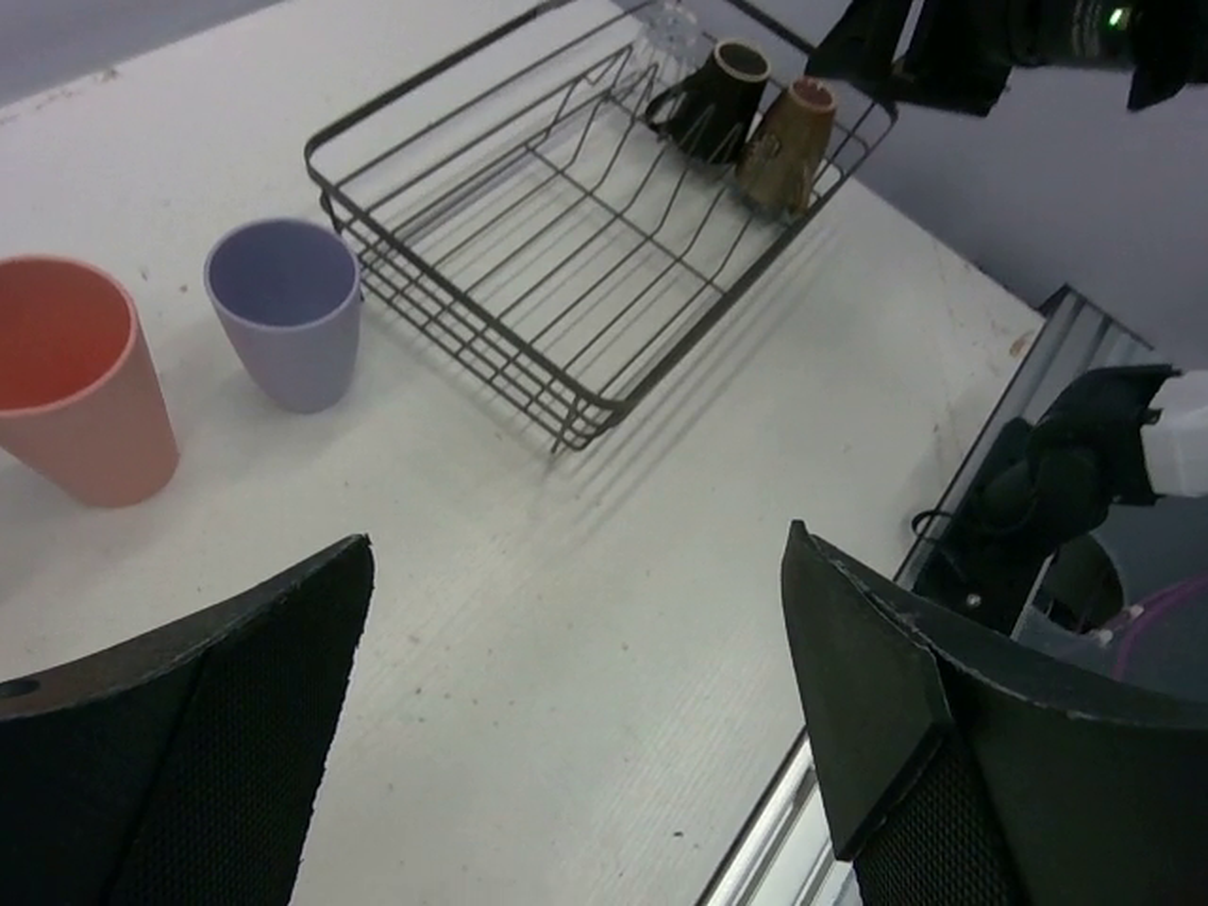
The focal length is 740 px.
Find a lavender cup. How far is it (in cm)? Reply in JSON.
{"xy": [284, 278], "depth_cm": 43.8}
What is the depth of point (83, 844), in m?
0.070
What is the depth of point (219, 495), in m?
0.430
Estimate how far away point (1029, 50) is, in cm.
36.2
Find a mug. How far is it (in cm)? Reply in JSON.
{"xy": [720, 99], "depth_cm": 59.0}
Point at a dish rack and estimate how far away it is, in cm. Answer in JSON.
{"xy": [525, 221], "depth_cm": 58.7}
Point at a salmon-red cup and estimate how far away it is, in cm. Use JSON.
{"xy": [85, 423], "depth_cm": 33.0}
